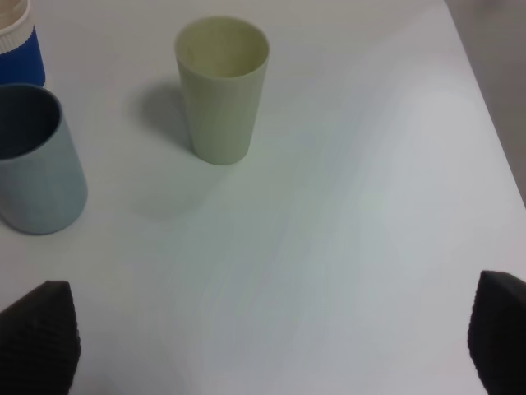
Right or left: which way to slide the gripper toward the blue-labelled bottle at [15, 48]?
left
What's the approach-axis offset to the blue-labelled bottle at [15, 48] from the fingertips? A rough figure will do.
about 13 in
